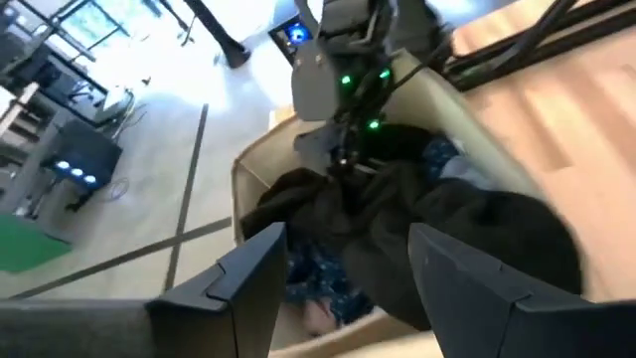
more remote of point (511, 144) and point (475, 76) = point (475, 76)
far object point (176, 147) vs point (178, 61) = point (178, 61)
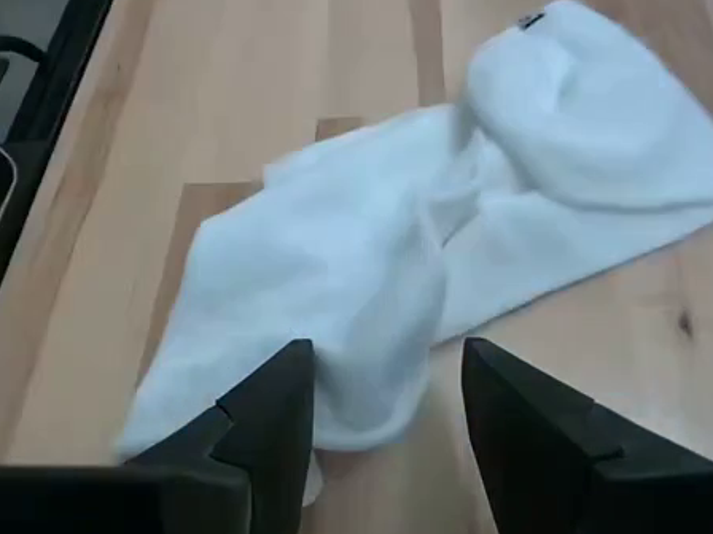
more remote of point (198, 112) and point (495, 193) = point (198, 112)
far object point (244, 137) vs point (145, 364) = point (244, 137)
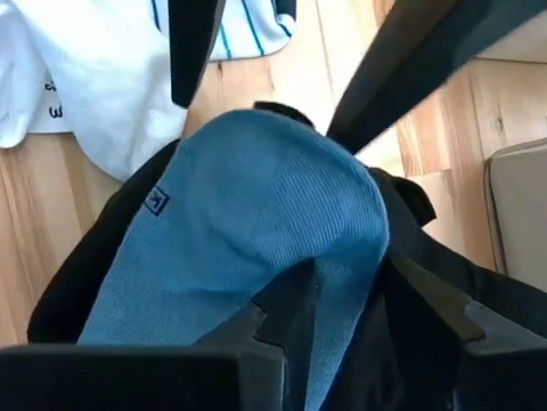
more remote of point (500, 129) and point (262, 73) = point (500, 129)
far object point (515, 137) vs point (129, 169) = point (515, 137)
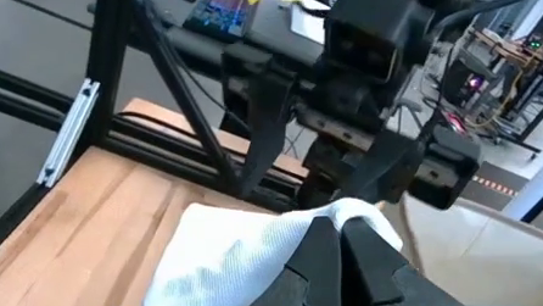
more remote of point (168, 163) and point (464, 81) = point (464, 81)
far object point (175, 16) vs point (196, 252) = point (175, 16)
